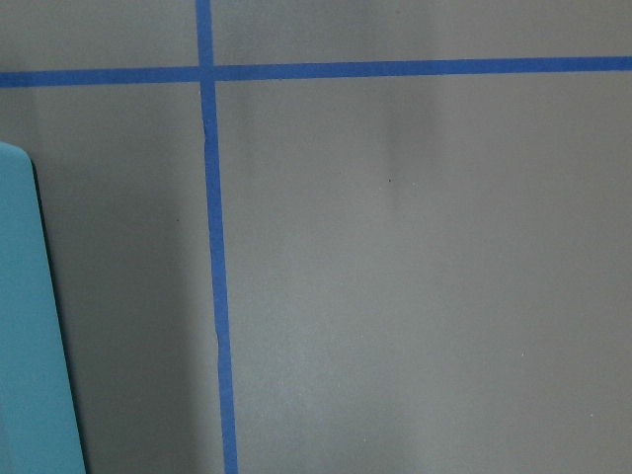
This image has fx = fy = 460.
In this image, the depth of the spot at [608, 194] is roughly 13.6 inches.
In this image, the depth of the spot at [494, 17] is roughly 12.7 inches.
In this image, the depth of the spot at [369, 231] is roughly 13.3 inches.
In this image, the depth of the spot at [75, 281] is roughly 12.9 inches.
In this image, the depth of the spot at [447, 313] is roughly 13.7 inches.
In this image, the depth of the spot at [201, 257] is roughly 13.1 inches.
